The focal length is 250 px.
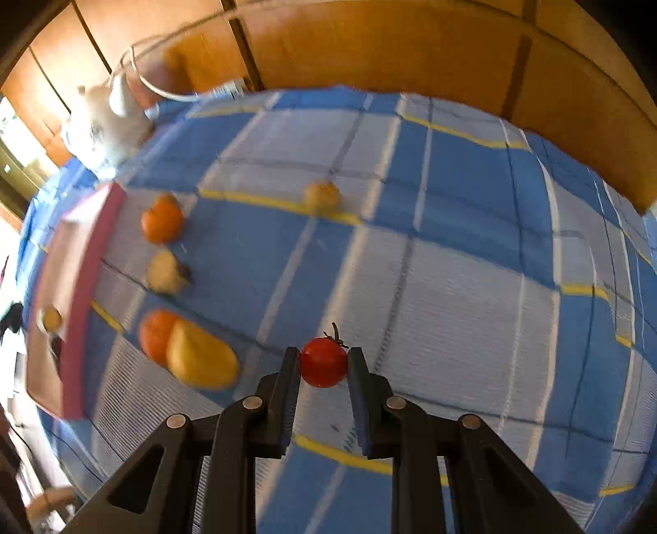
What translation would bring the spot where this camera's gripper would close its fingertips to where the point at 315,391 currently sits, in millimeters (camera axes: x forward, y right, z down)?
(16, -6, 27)

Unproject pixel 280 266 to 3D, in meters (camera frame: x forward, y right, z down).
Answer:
(0.181, -0.031, -0.015)

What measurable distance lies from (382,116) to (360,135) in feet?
0.15

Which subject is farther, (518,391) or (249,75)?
(249,75)

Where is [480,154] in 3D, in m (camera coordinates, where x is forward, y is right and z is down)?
(0.197, 0.161, -0.137)

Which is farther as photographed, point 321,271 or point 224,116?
point 224,116

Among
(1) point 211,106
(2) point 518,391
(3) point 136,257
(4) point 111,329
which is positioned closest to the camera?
(2) point 518,391

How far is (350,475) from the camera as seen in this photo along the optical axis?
0.12 metres

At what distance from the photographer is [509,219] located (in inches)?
6.60

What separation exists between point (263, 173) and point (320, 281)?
0.421ft

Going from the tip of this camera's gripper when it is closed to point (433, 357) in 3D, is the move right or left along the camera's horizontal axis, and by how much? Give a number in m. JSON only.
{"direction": "right", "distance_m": 0.067}

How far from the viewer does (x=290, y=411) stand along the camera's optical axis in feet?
0.27

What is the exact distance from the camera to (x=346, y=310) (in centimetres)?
16.2

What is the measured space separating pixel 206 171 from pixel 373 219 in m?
0.19

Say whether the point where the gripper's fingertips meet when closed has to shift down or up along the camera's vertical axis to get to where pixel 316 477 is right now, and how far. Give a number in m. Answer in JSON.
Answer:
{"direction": "down", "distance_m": 0.080}

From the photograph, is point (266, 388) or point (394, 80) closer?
point (266, 388)

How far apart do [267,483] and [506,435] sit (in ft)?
0.53

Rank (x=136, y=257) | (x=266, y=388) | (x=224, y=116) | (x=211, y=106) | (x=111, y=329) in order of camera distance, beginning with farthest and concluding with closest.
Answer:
(x=211, y=106) > (x=224, y=116) > (x=136, y=257) > (x=111, y=329) > (x=266, y=388)

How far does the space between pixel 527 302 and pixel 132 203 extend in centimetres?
42.6

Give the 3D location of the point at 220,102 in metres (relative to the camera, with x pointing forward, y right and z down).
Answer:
(0.309, -0.171, -0.306)

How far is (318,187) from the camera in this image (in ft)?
0.58

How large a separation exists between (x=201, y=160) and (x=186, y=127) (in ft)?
0.42

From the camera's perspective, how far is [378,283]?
0.17 meters

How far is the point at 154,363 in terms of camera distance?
16.3 cm

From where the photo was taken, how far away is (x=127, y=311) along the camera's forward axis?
0.606 feet

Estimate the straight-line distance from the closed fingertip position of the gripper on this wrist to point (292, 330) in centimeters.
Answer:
4.0

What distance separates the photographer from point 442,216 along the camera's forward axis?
17.7cm
